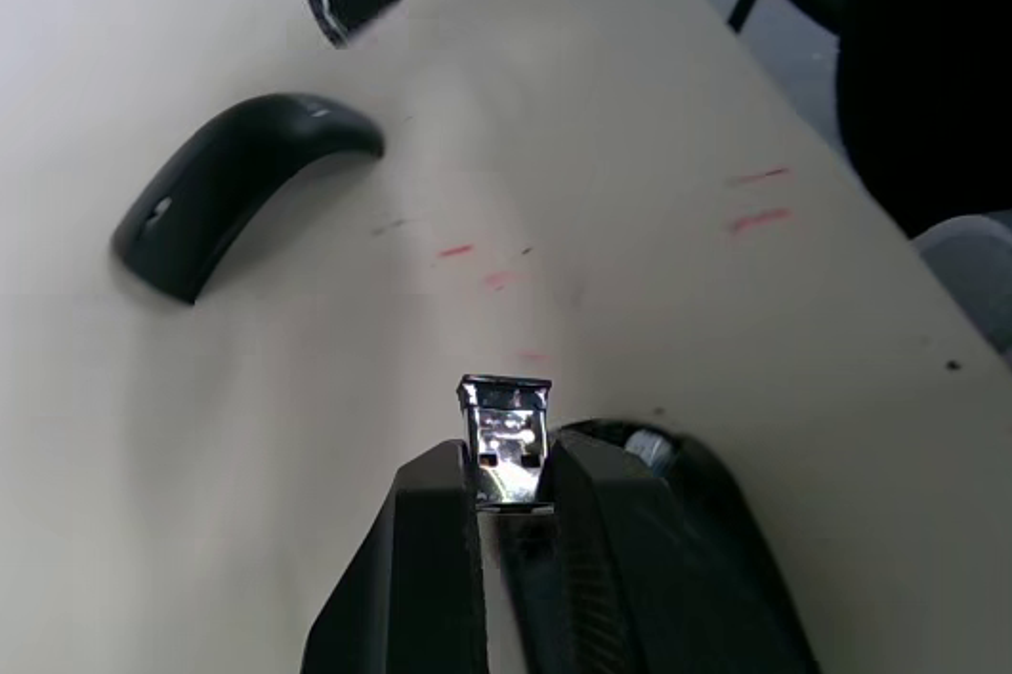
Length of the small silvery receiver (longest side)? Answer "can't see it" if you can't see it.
0.7 inches
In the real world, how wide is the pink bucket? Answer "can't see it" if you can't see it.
can't see it
